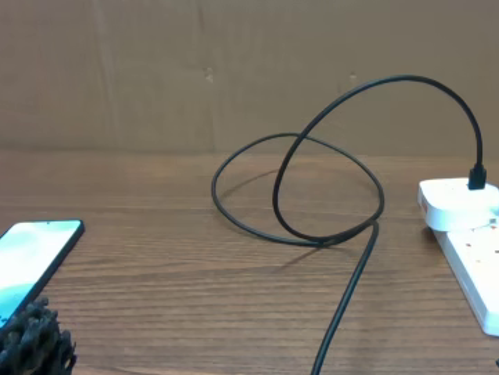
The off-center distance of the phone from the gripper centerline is 26 centimetres to the left.
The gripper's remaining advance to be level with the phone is 24 centimetres.
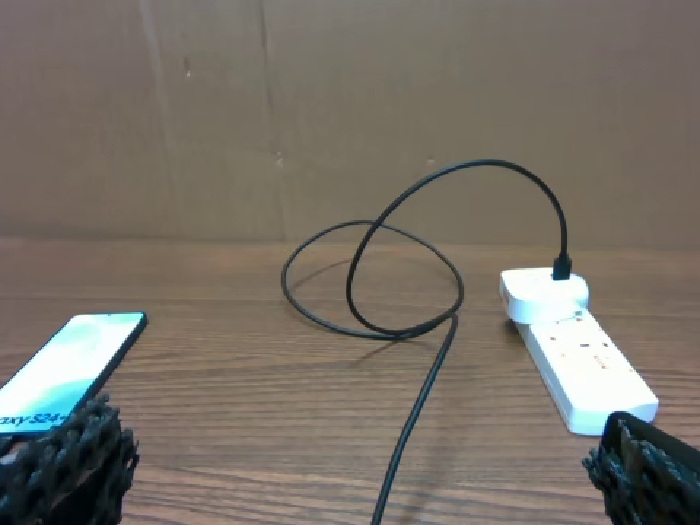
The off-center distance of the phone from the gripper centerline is 26 centimetres to the left.
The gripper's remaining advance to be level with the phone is 24 centimetres.
